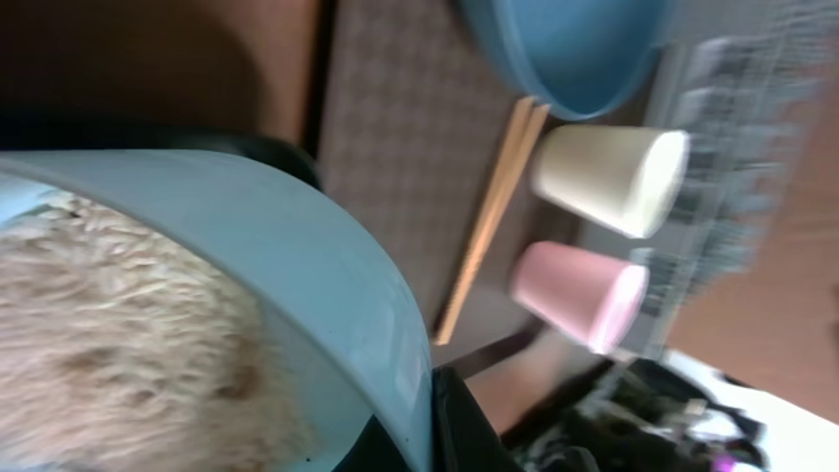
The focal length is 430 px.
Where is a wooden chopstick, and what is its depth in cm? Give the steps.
Pixel: (528, 118)
Endpoints: (438, 326), (531, 109)
Size in the image = √((531 - 438)² + (326 - 109)²) = 236 px
True size ≈ 16.8 cm
Distance from the camera = focal length · true size / size in the image = 430 · 16.8 / 236 = 30.6 cm
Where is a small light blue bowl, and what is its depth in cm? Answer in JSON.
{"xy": [569, 47], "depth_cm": 27.7}
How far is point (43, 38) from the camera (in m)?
0.121
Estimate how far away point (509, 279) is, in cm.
36.6
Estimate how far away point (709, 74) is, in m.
0.356
